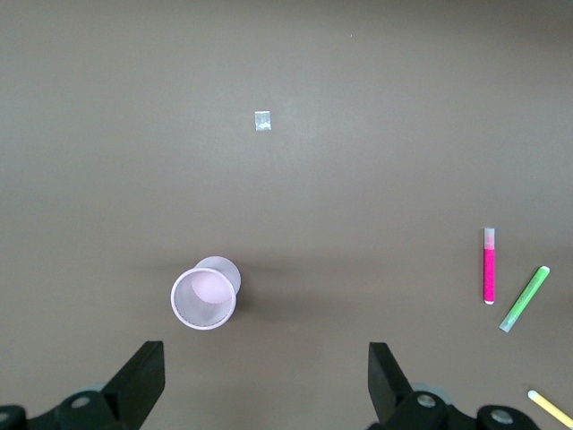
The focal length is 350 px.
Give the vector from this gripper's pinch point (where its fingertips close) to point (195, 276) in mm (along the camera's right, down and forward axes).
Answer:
(-144, 32, 408)

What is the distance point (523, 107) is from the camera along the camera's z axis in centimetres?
56.4

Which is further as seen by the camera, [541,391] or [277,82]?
[541,391]

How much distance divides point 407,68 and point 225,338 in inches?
21.26

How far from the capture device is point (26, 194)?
0.562 m

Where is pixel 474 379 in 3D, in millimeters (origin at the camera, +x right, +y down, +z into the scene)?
(331, 286, 612)

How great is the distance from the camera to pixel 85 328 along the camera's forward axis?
588 millimetres

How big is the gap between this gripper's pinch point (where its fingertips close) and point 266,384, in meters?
0.498

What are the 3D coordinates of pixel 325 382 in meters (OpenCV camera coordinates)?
(0.064, 0.289, 0.608)

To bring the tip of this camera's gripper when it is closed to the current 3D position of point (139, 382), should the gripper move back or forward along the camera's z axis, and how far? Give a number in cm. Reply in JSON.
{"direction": "back", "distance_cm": 3.9}

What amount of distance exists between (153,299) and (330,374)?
0.332 meters

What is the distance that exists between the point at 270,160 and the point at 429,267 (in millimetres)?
323

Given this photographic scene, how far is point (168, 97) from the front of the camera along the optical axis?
0.552 meters

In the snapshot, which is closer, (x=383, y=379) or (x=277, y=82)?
(x=383, y=379)

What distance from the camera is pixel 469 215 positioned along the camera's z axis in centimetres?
58.1

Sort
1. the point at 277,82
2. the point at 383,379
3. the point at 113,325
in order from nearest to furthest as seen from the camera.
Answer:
the point at 383,379
the point at 277,82
the point at 113,325

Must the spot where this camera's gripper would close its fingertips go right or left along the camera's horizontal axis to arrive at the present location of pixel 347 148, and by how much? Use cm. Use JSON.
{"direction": "right", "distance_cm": 10.6}

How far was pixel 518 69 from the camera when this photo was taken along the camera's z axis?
21.95 inches

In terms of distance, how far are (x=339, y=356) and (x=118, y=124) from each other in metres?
0.536

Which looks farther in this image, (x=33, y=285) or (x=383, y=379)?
(x=33, y=285)

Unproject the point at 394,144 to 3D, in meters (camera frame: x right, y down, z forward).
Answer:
(0.172, -0.122, 0.567)

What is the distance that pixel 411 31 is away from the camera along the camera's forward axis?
54.8cm

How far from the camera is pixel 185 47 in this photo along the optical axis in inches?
21.41

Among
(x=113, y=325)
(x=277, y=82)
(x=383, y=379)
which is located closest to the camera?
(x=383, y=379)

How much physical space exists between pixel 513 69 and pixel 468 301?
1.282 feet

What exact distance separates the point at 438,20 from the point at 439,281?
0.427 meters

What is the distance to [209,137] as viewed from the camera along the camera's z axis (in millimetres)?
560
